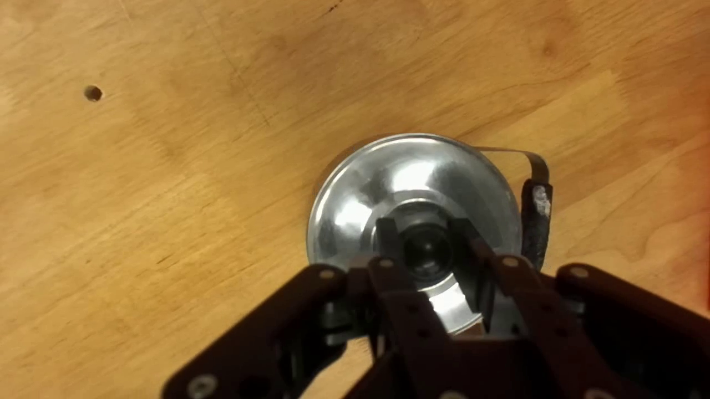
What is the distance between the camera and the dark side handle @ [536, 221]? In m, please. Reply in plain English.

The depth is 0.217 m.

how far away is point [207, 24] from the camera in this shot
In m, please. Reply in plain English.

0.239 m from the camera.

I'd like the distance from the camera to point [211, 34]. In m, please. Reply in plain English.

That's 0.241 m.

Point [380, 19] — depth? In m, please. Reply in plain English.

It's roughly 0.249 m from the lens.

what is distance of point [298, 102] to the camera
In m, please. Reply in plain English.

Roughly 0.257 m.

